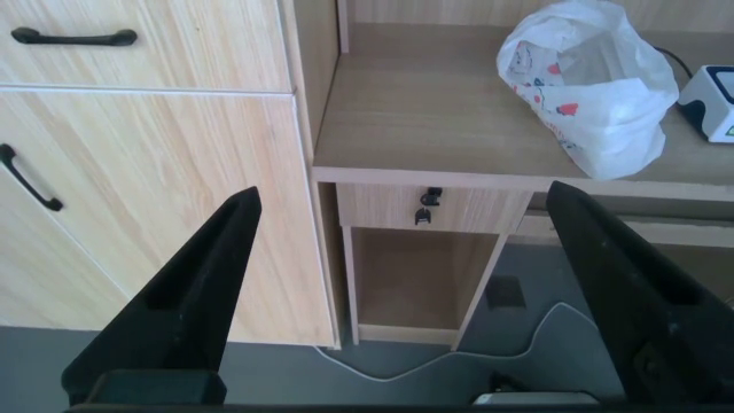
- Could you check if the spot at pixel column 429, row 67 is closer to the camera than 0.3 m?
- no
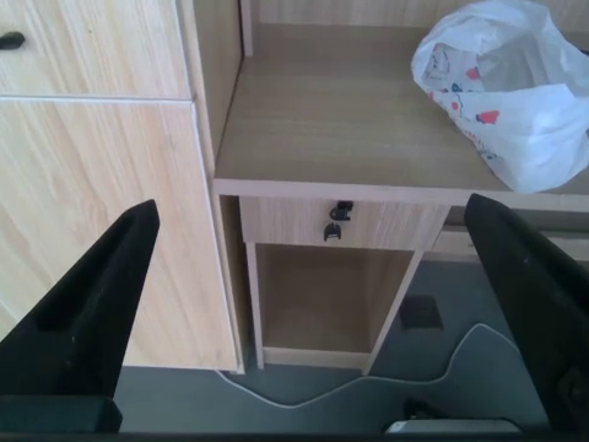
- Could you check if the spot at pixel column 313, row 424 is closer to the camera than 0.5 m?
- no
